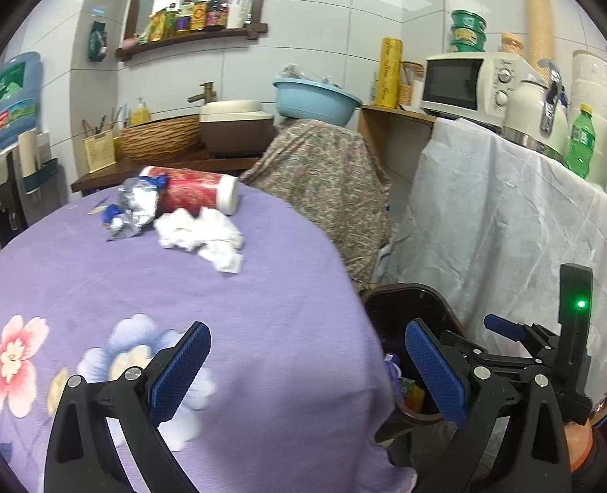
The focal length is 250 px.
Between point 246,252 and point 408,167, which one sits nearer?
point 246,252

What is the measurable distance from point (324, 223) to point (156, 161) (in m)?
0.643

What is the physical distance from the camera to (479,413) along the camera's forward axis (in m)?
0.043

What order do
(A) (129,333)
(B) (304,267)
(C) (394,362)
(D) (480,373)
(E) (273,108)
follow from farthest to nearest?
1. (E) (273,108)
2. (C) (394,362)
3. (B) (304,267)
4. (A) (129,333)
5. (D) (480,373)

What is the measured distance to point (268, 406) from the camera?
0.486 feet

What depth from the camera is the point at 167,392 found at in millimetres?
66

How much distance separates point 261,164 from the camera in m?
0.725

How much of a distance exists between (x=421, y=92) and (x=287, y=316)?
973 mm

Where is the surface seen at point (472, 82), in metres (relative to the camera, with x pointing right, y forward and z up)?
(0.499, 0.471, 0.497)

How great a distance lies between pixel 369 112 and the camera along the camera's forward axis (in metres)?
1.088

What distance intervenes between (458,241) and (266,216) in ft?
1.486

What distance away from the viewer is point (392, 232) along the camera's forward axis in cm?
100.5

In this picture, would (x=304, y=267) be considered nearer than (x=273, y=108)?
Yes

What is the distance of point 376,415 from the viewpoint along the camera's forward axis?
15.1 centimetres

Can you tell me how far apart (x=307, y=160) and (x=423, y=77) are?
610mm

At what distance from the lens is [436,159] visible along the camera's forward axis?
22.20 inches

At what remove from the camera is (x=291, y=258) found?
0.292 m

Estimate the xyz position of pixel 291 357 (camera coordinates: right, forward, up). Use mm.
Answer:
(-10, 186, -90)

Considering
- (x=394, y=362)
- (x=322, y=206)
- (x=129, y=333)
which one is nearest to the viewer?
(x=129, y=333)

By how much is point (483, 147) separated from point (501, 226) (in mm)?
196

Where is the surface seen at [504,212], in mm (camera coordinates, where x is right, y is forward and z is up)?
(400, 363, 72)

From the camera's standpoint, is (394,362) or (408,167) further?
(408,167)

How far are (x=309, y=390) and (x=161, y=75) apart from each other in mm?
1342
